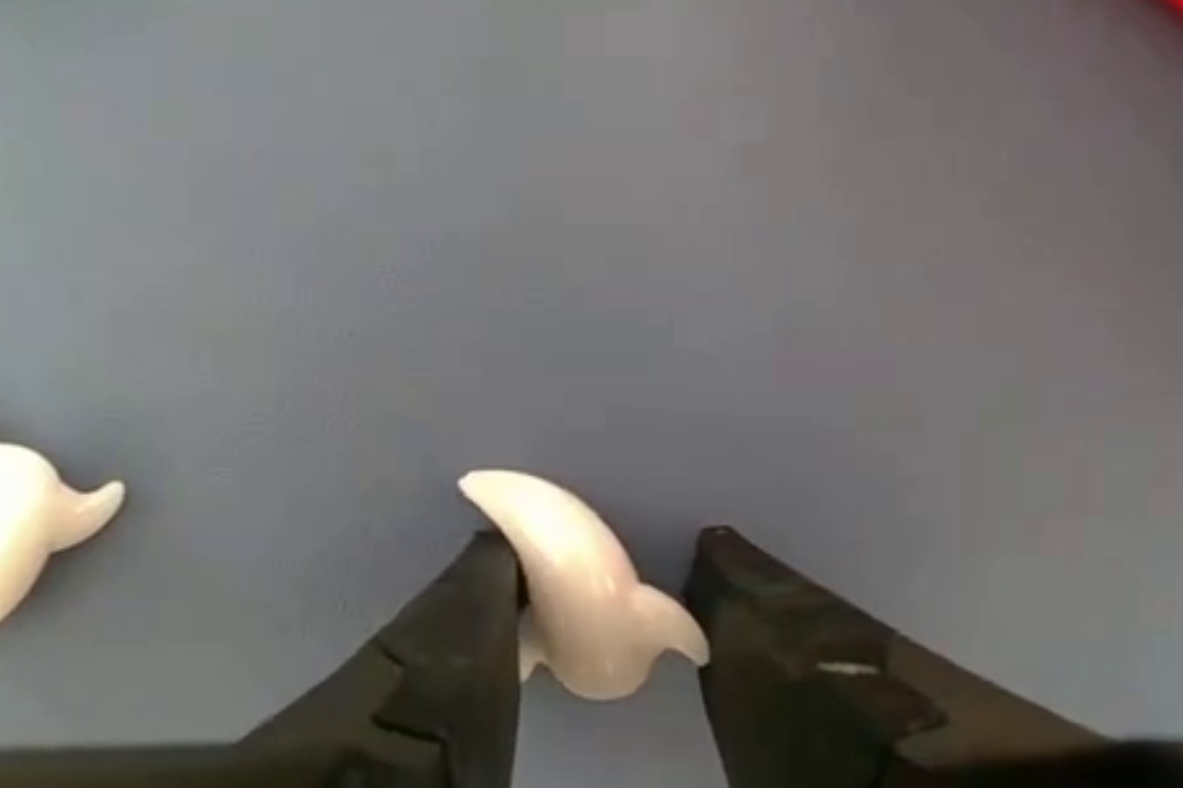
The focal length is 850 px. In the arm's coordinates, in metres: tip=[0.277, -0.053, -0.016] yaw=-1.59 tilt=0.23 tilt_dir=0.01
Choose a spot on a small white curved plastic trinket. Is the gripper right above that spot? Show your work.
Small white curved plastic trinket: at (601, 622)
Going straight down, the gripper lands at: (601, 588)
Offset right in the image ≈ -0.001 m
Offset up in the image ≈ 0.000 m
Image right, in the arm's axes = (cos(yaw), sin(yaw)) = (cos(-1.59), sin(-1.59)) = (-0.019, -1.000)
Image up, in the arm's axes = (-sin(yaw), cos(yaw)) = (1.000, -0.019)
Move = offset right × image right + offset up × image up = -0.001 × (-0.019, -1.000) + 0.000 × (1.000, -0.019) = (0.000, 0.001) m
Target = tip + move = (0.277, -0.053) + (0.000, 0.001) = (0.277, -0.052) m
Length of the move = √(0.000² + 0.001²) = 0.001 m
Lined up (within 0.02 m)? 0.001 < 0.02, so yes
